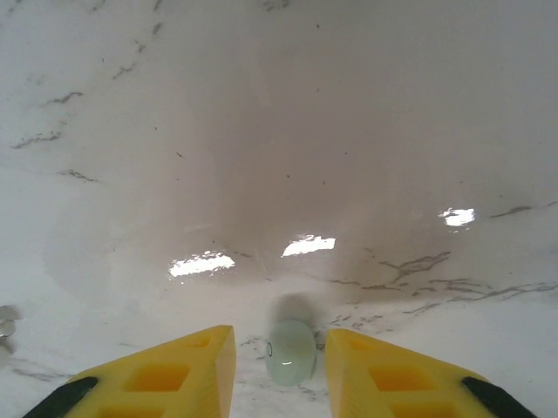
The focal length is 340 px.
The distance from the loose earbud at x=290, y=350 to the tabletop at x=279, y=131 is 0.06 m.
